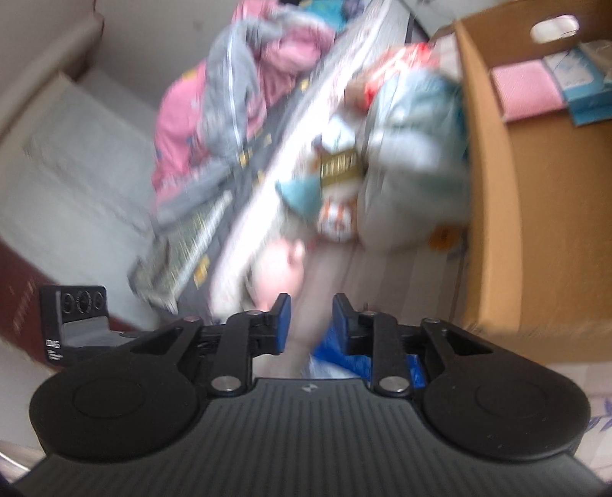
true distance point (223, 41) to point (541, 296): 117 cm
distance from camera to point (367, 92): 50 cm
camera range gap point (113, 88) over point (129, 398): 267 cm
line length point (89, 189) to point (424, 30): 321 cm
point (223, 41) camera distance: 87 cm
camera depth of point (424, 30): 148 cm
